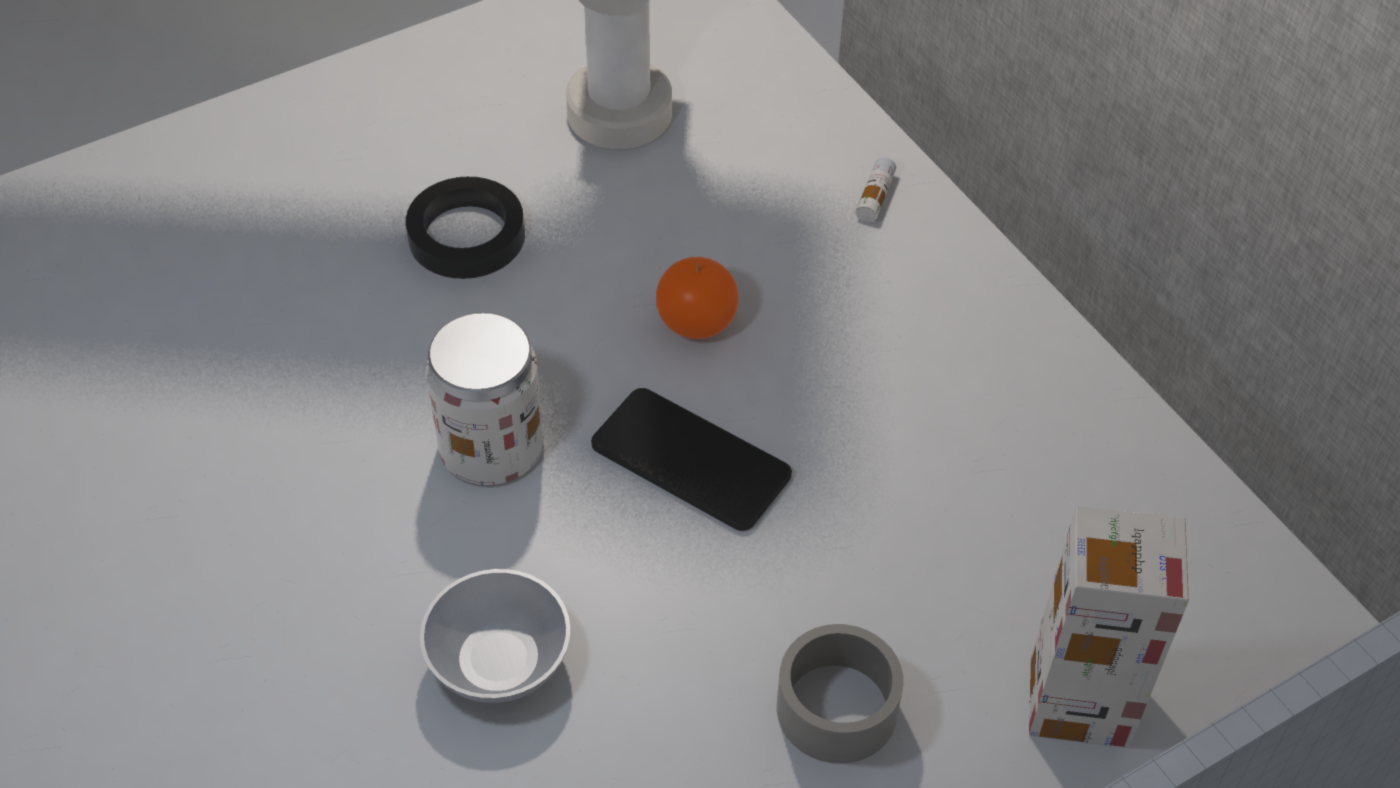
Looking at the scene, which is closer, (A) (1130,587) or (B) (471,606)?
(A) (1130,587)

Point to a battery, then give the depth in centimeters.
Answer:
(875,190), 172.7 centimeters

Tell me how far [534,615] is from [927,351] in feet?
1.432

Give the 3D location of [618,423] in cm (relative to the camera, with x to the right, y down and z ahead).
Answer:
(-6.9, 2.5, 156.5)

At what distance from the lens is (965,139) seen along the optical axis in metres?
2.133

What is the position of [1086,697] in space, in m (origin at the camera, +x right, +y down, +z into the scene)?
(0.281, 0.221, 1.340)

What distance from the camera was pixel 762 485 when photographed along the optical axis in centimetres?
152.6

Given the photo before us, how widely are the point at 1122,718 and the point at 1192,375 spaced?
65.9 cm

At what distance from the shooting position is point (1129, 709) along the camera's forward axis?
1.345 m

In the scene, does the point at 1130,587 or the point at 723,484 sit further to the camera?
the point at 723,484

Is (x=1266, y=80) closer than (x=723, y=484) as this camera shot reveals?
No

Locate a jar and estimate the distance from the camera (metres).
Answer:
(485, 399), 1.444 metres

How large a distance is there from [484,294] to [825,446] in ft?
1.134

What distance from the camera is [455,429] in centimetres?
147.6

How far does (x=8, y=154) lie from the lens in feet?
9.118

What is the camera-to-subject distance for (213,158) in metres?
1.772

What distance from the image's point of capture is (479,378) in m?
1.442

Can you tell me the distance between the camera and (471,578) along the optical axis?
4.688 ft

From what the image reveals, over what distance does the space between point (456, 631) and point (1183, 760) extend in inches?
24.18
